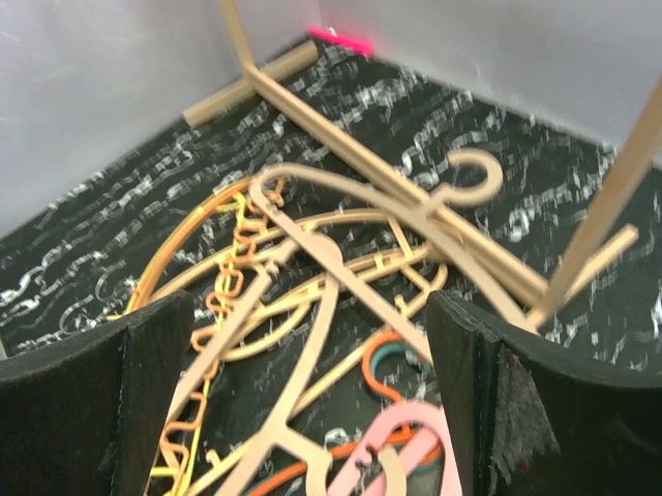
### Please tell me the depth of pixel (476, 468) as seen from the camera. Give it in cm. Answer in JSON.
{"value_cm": 10.4}

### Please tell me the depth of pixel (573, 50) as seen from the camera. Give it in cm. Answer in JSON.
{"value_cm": 49.8}

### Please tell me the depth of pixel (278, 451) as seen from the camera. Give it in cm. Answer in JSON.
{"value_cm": 37.9}

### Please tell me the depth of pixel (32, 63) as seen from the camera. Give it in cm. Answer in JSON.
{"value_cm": 55.5}

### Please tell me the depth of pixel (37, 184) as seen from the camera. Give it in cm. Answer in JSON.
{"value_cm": 63.8}

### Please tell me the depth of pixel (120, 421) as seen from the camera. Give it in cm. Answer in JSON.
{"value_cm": 9.4}

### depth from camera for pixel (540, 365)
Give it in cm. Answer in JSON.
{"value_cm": 7.7}

